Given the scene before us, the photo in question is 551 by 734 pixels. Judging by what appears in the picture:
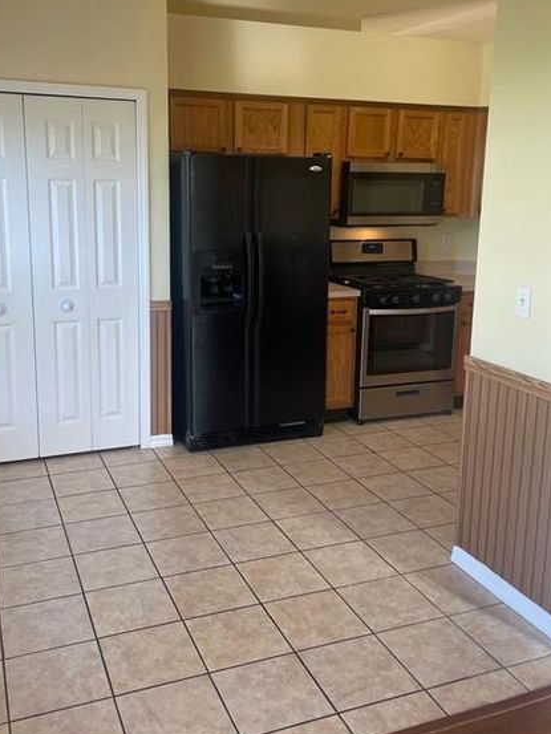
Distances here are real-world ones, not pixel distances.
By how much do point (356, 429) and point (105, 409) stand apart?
1.67 meters

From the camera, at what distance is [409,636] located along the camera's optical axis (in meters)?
2.63

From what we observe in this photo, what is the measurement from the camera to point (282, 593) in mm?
2870

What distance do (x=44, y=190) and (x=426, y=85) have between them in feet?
9.41

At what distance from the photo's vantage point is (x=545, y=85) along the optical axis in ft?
8.04

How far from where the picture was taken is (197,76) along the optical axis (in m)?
4.45

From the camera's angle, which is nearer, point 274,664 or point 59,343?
point 274,664

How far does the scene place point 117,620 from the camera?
2672 millimetres

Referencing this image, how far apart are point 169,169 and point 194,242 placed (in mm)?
475

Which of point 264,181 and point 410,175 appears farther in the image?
point 410,175

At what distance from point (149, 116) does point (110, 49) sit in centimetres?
39

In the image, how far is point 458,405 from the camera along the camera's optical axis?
5.37 metres

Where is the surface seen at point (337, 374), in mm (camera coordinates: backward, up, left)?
(-4834, -51, -417)

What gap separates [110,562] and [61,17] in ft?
8.95

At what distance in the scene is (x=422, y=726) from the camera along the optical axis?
7.21ft

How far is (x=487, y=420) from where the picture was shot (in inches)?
113

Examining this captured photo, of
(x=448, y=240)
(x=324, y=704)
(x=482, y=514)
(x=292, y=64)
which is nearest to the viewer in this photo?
(x=324, y=704)

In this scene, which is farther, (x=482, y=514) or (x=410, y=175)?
(x=410, y=175)

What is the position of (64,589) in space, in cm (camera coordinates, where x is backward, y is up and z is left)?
(-286, -88, 84)

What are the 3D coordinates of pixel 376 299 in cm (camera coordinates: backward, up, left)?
(-473, 45, -66)

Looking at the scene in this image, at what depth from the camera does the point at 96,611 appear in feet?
8.94

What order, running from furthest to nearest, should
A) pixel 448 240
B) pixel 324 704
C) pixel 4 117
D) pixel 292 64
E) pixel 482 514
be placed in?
pixel 448 240, pixel 292 64, pixel 4 117, pixel 482 514, pixel 324 704

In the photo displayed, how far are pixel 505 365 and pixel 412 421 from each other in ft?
7.59
